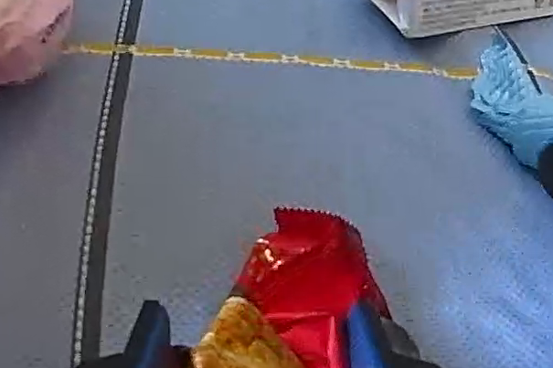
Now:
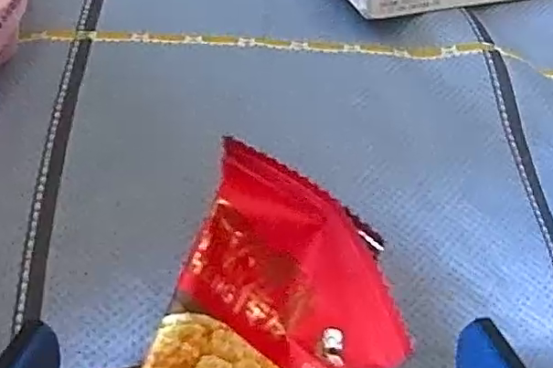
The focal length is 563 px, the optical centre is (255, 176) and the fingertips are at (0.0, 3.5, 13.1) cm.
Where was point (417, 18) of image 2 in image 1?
[454, 36]
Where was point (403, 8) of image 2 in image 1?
[442, 27]
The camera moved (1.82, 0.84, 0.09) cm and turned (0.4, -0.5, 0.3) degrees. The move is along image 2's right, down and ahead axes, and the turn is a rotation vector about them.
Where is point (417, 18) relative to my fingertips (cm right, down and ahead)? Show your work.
Match in image 1: (454, 36)
Lens distortion: too large to triangulate
Depth ≈ 22.5 cm
Right of the camera ≈ 6.8 cm
Down from the camera ≈ -6.7 cm
Offset = (right, down, depth) − fingertips = (6.8, -6.7, 22.5) − (0.0, 3.5, 13.1) = (6.8, -10.2, 9.4) cm
Between the fingers? no
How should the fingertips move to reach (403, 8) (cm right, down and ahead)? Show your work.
Match in image 1: (442, 27)
Lens distortion: too large to triangulate
Depth ≈ 21.6 cm
Right of the camera ≈ 6.0 cm
Down from the camera ≈ -6.8 cm
Offset = (right, down, depth) − fingertips = (6.0, -6.8, 21.6) − (0.0, 3.5, 13.1) = (6.0, -10.3, 8.5) cm
Between the fingers? no
